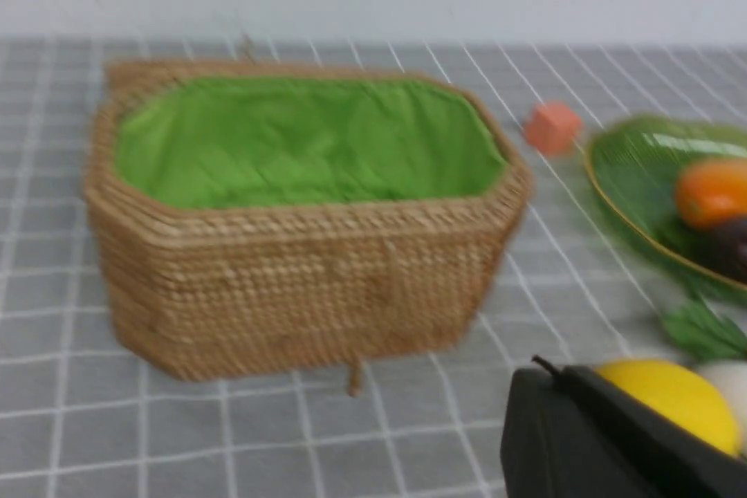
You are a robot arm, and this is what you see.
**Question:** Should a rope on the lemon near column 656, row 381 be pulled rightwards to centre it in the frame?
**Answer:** no

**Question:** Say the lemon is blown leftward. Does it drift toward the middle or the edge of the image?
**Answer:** the middle

